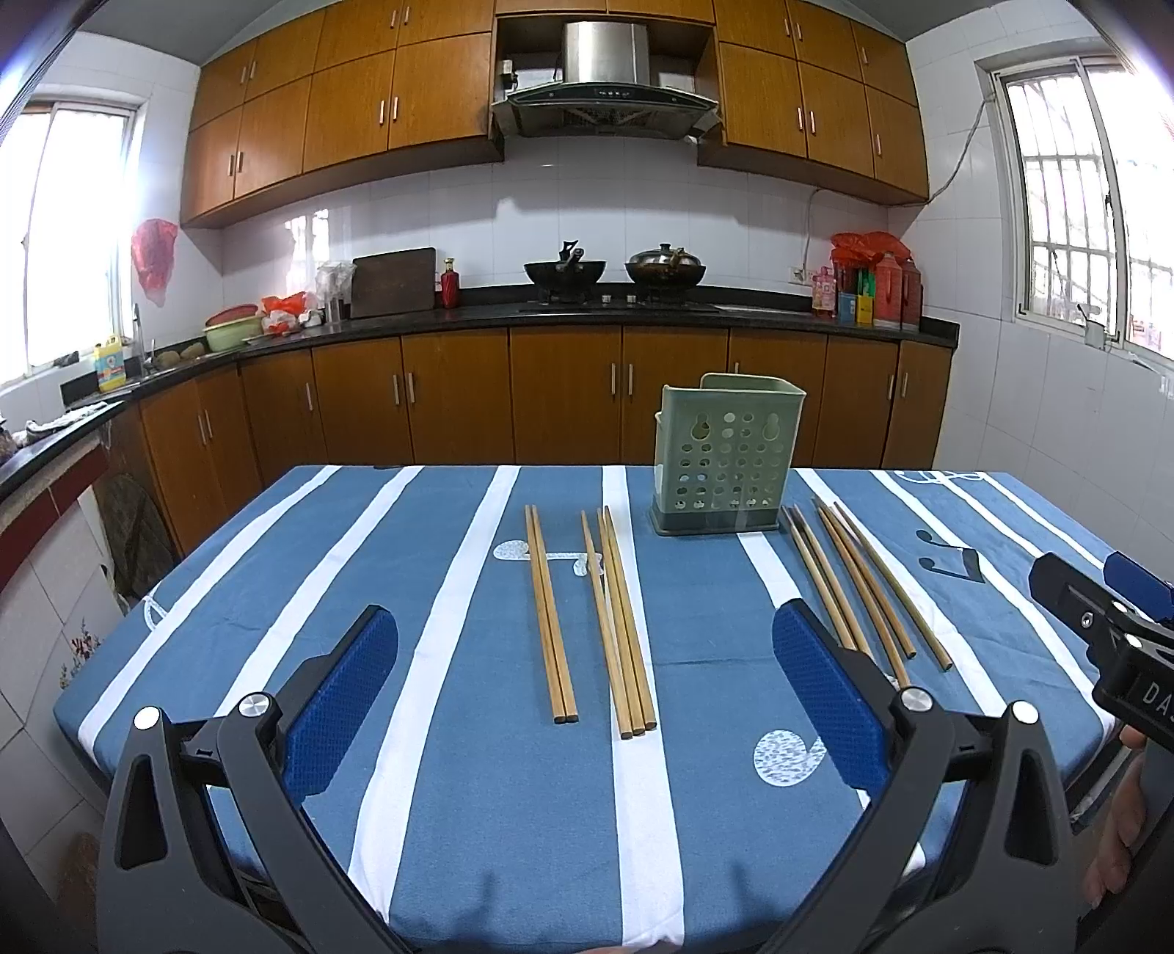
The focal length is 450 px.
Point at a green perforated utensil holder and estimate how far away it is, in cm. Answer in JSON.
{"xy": [727, 432], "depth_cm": 38.9}
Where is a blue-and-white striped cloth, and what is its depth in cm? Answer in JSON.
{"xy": [486, 823], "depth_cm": 17.1}
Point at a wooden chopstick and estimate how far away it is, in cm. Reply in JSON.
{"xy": [596, 588], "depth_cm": 34.8}
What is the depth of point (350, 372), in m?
1.46
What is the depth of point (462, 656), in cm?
28.1
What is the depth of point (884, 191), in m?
1.51
